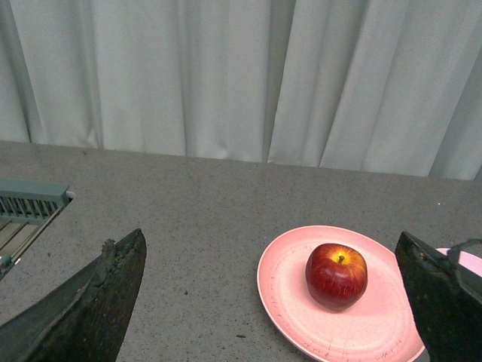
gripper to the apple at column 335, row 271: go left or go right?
Right
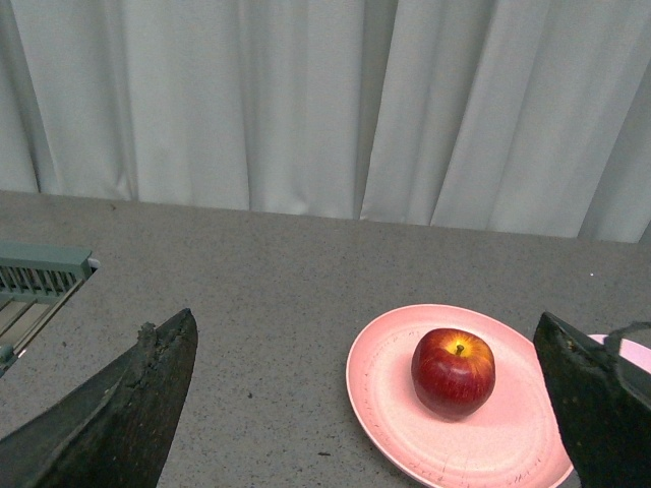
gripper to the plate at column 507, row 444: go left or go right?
Right
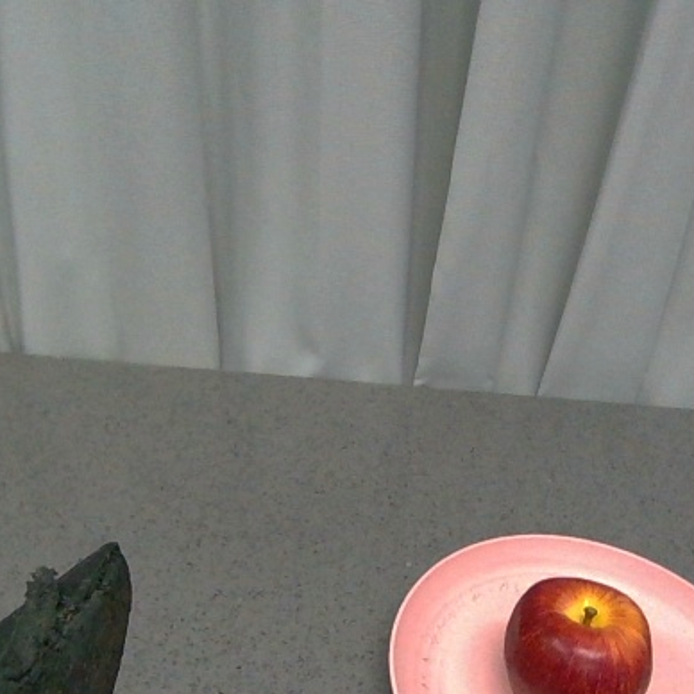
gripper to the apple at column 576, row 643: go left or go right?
Right
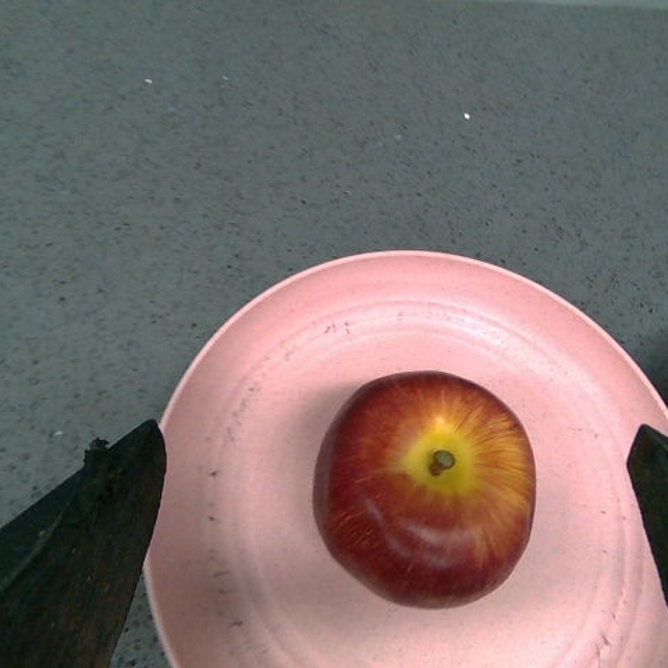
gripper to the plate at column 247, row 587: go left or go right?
Left
